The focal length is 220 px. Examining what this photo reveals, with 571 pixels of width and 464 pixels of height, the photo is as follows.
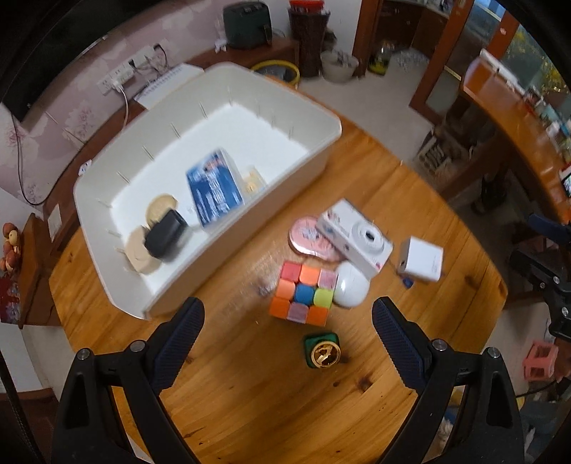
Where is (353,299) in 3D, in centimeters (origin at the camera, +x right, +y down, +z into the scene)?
(7.0, 6.3, 21.4)

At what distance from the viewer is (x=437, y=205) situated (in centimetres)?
26.5

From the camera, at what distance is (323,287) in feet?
0.618

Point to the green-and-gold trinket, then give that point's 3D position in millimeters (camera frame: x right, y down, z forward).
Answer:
[321, 350], at (33, 104, 183)

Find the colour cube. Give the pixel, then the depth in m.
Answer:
(303, 292), 0.187 m

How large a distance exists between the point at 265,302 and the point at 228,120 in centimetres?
27.7

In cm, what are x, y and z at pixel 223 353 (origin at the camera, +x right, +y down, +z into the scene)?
(-7.1, 13.1, 21.7)

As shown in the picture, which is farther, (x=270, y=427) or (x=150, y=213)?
(x=150, y=213)

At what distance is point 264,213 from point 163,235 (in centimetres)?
11.5

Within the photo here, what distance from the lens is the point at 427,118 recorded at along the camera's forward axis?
1.092 metres

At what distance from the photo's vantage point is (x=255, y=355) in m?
0.217

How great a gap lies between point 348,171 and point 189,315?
0.858ft

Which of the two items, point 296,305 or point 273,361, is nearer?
point 296,305

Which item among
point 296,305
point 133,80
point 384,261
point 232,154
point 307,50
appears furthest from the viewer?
point 307,50

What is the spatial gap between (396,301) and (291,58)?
1.291 meters

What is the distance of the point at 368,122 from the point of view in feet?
3.555

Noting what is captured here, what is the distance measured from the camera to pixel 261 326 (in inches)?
8.92

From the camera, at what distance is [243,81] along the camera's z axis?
0.257 meters

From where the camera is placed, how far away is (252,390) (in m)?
0.205
